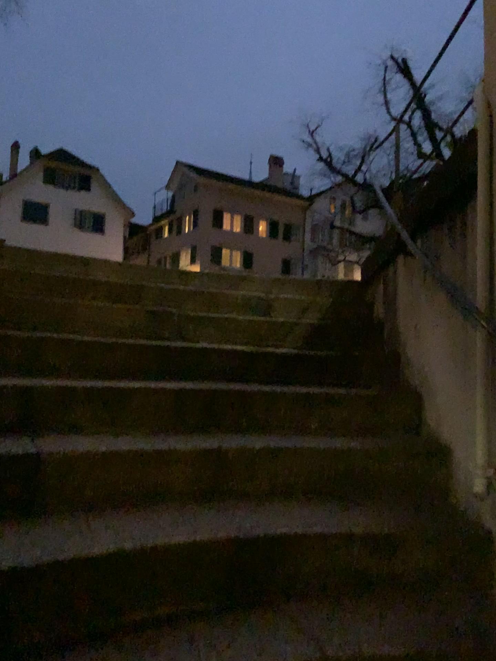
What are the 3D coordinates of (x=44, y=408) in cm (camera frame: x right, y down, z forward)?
(-69, 29, 187)

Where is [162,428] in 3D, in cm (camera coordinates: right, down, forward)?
(-30, 38, 197)

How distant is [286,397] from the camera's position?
230cm

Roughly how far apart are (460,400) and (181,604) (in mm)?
1074

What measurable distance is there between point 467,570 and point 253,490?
26.3 inches

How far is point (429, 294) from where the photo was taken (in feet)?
6.80

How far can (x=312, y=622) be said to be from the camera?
53.4 inches

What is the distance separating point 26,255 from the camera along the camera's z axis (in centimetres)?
298

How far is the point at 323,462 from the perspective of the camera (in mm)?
1866

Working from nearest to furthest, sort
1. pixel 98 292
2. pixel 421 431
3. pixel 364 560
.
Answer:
pixel 364 560, pixel 421 431, pixel 98 292

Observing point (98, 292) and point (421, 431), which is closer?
point (421, 431)

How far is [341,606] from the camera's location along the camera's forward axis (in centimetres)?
142

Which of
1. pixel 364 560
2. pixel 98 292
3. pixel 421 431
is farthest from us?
pixel 98 292

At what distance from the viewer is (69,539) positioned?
140 centimetres

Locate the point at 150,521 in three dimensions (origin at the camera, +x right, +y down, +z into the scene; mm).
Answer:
(-278, 567, 1569)

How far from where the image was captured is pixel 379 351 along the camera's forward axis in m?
2.71

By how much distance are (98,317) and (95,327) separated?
0.32 feet

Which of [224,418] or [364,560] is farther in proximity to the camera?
[224,418]

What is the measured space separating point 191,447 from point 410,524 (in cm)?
73

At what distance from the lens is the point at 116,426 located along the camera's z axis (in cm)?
192

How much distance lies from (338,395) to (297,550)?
0.94m

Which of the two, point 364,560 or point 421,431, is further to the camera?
point 421,431

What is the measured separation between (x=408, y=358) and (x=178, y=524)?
128cm
